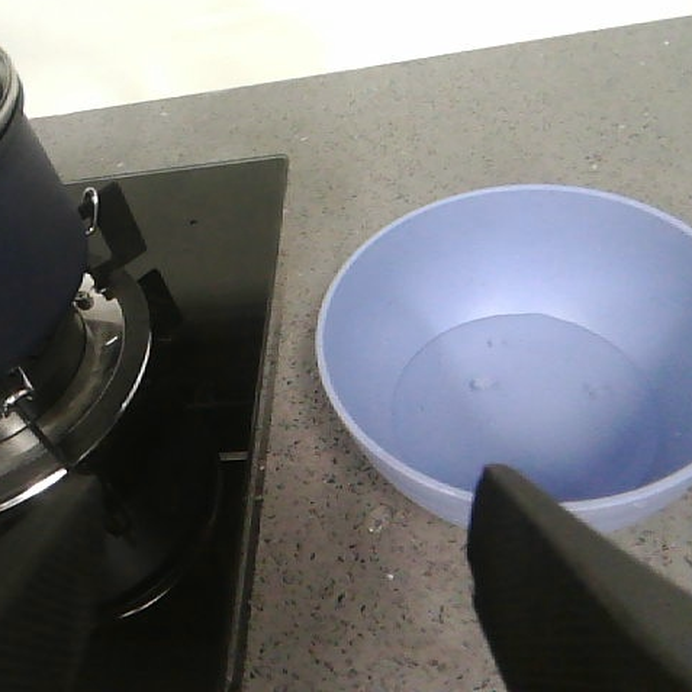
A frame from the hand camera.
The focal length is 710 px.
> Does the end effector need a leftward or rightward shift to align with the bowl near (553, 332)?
right
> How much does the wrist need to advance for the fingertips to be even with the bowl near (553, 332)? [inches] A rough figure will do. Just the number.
8
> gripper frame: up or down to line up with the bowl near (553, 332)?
down
